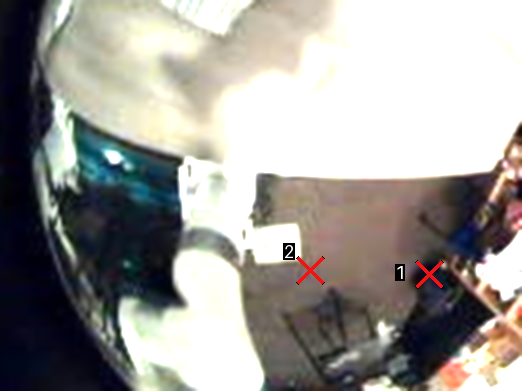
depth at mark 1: 1.76 m.
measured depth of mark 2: 1.69 m.
